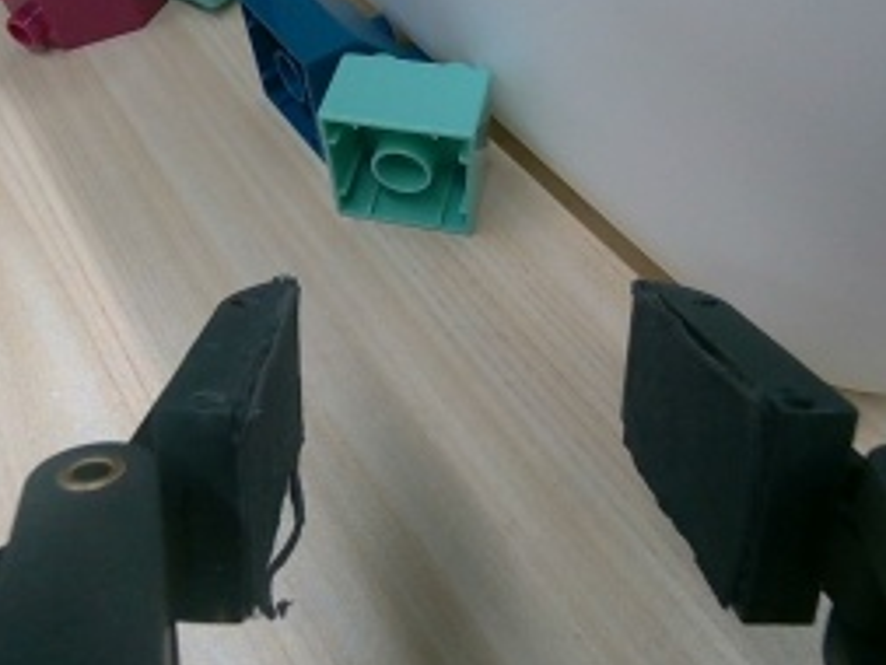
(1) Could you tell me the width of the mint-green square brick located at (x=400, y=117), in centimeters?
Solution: About 3.3 cm
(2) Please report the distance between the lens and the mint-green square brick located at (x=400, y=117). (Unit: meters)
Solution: About 0.148 m
